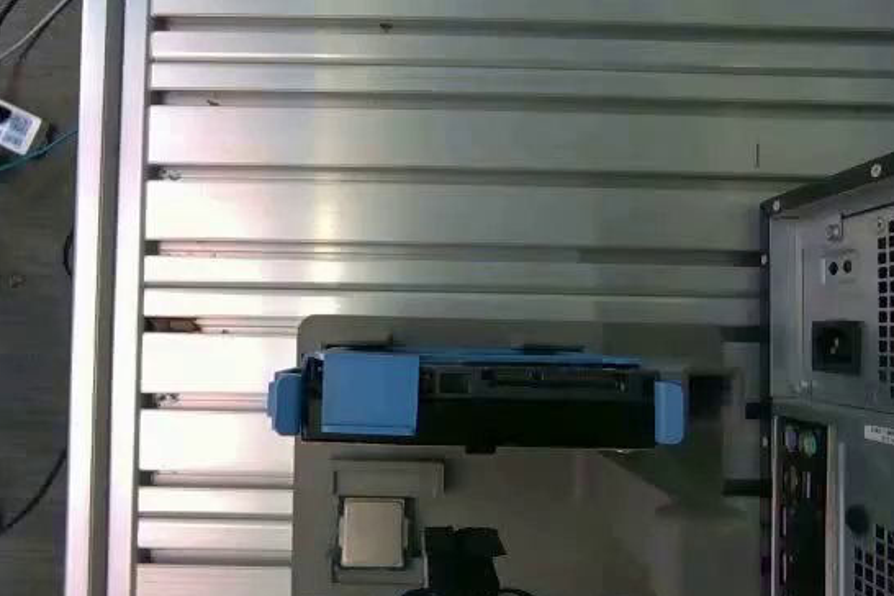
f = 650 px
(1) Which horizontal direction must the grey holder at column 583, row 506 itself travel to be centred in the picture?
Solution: left
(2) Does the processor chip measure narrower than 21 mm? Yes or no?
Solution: no
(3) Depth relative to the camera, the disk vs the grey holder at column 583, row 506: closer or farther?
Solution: closer
